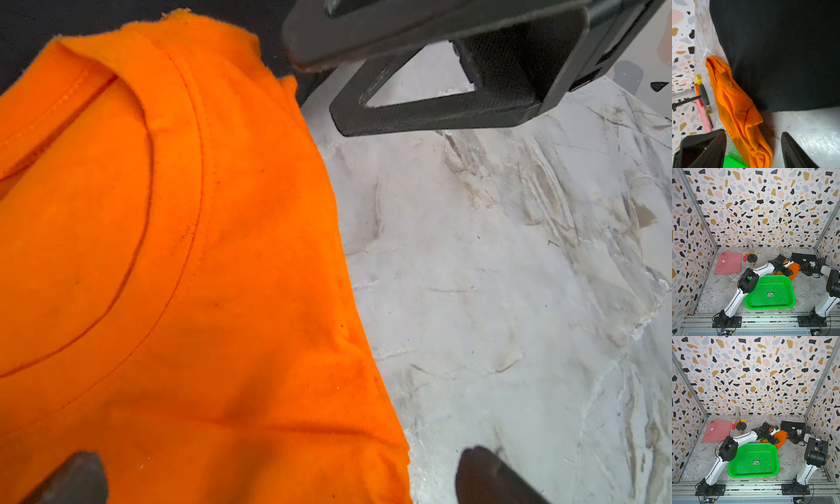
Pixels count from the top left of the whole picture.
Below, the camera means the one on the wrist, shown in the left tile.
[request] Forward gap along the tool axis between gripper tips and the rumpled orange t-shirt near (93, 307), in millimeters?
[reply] roughly 41 millimeters
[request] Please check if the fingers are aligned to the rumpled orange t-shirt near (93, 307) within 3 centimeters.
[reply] no
